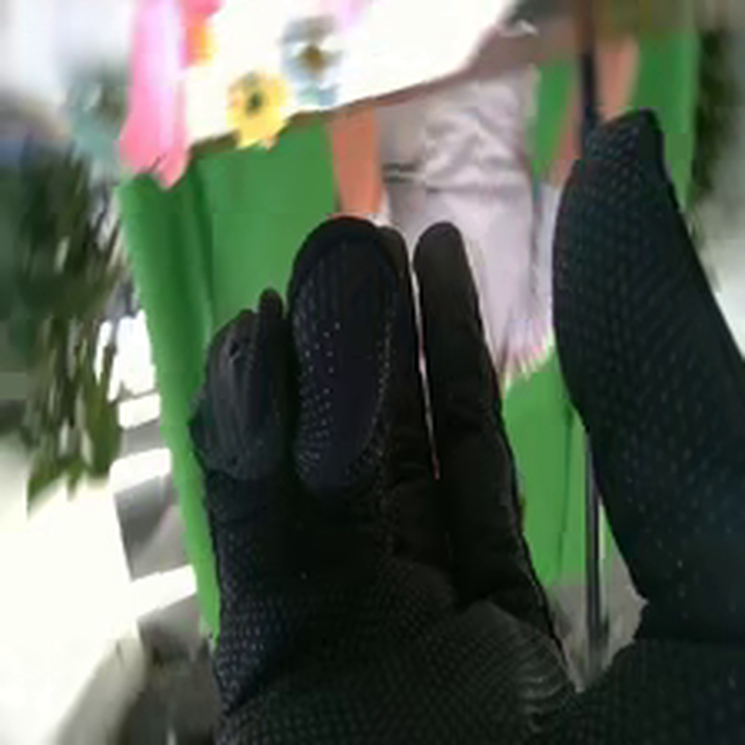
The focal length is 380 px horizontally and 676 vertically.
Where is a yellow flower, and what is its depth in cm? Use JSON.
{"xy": [257, 108], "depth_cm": 25.5}
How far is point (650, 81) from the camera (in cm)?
117.1
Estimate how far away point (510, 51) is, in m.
0.35
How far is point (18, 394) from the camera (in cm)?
212.3
